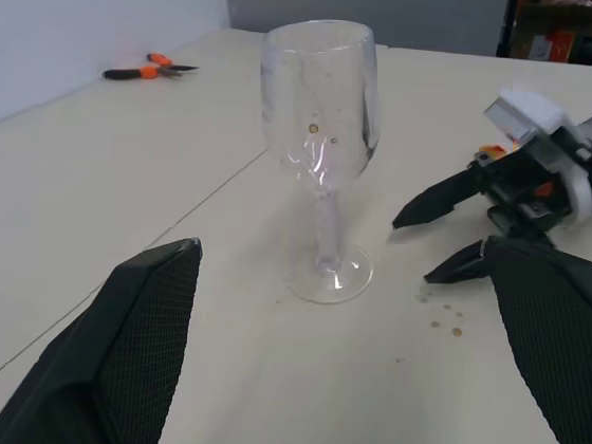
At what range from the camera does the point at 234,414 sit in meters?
0.24

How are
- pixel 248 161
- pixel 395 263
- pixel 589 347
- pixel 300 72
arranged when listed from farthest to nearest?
pixel 248 161 > pixel 395 263 > pixel 300 72 > pixel 589 347

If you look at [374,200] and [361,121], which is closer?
[361,121]

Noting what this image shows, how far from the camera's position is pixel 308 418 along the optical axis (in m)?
0.23

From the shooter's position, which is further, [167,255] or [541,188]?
[541,188]

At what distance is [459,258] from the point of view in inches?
11.13

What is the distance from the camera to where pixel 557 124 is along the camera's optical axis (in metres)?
0.24

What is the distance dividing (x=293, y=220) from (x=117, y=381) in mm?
305

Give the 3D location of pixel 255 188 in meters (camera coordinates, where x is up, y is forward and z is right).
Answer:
(0.033, 0.408, -0.039)

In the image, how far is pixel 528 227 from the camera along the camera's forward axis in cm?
27.4

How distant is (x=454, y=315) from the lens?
0.912 ft

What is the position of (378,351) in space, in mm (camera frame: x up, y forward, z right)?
(-81, 261, 52)

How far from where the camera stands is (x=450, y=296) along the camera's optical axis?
0.951ft

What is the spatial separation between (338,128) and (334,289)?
0.13 metres

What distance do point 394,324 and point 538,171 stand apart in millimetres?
142

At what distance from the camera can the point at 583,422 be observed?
67 millimetres

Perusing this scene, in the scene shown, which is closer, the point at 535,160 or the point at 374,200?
the point at 535,160

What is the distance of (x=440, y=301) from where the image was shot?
287 millimetres

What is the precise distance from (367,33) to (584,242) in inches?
9.66

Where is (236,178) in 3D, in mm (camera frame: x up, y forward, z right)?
(45, 425, -60)

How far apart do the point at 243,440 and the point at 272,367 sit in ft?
0.15

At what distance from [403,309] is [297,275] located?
8.1cm

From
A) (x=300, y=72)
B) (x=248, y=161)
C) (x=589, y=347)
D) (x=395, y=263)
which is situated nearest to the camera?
(x=589, y=347)
